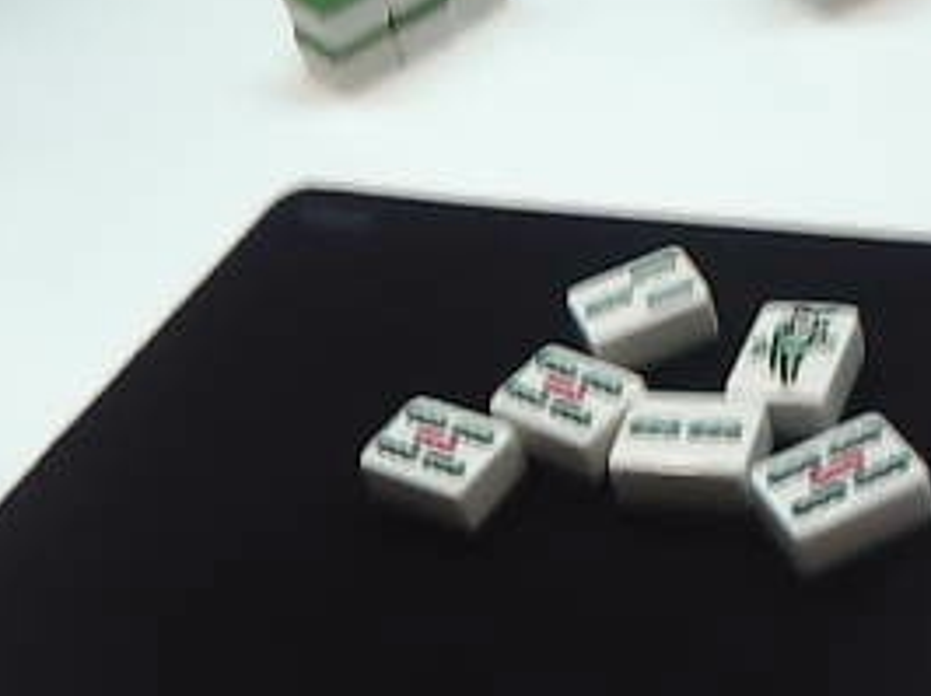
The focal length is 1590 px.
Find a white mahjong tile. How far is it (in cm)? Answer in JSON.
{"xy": [848, 487], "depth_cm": 45.8}
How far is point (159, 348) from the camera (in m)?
0.634
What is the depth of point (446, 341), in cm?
59.0
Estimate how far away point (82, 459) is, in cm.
59.3
